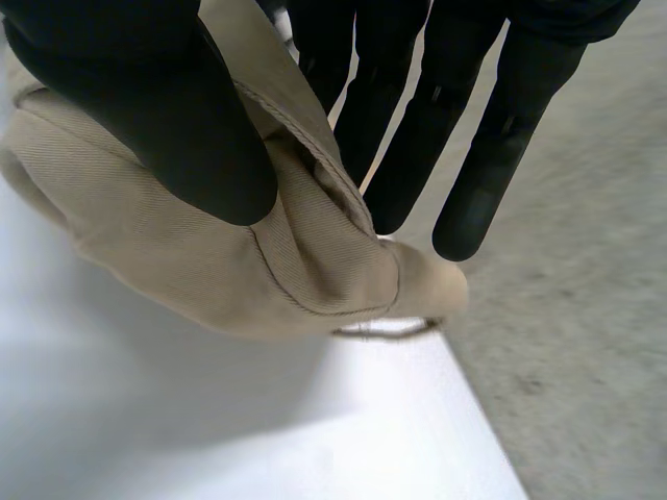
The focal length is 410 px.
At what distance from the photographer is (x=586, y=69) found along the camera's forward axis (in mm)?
532

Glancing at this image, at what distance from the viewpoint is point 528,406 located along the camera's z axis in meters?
0.508

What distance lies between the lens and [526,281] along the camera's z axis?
0.533m

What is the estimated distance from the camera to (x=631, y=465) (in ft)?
1.451

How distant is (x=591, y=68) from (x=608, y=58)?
19mm

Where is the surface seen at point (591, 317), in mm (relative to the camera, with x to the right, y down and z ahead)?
(311, 84, 484)

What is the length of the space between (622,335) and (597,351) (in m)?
0.032

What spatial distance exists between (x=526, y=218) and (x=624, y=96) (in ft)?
0.603

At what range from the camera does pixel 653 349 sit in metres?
0.445

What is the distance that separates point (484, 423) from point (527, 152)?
36.3 centimetres

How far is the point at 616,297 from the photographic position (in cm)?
47.2

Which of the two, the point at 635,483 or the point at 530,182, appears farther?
the point at 530,182

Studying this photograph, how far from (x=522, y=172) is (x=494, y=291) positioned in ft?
0.547

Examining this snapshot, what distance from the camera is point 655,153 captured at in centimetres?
47.2

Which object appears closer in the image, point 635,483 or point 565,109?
point 635,483

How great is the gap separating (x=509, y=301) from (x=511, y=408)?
13.6 centimetres

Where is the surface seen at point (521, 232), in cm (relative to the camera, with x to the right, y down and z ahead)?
(25.6, -1.8, 54.6)

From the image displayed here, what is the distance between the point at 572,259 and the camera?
0.505 meters

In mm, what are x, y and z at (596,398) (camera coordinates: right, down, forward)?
(308, 175, 469)

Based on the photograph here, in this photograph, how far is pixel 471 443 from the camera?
45.8 cm
